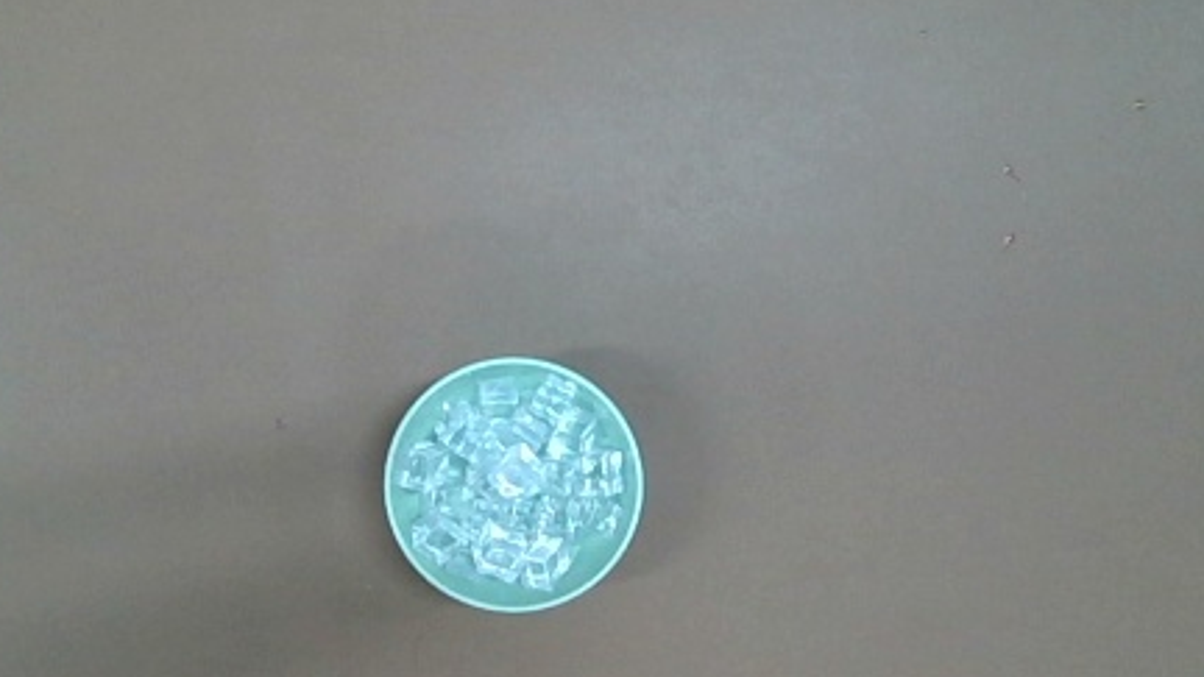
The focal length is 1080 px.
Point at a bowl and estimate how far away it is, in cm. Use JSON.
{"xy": [516, 488], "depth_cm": 57.2}
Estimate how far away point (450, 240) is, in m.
0.598
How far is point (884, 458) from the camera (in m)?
0.613
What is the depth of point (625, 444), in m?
0.566
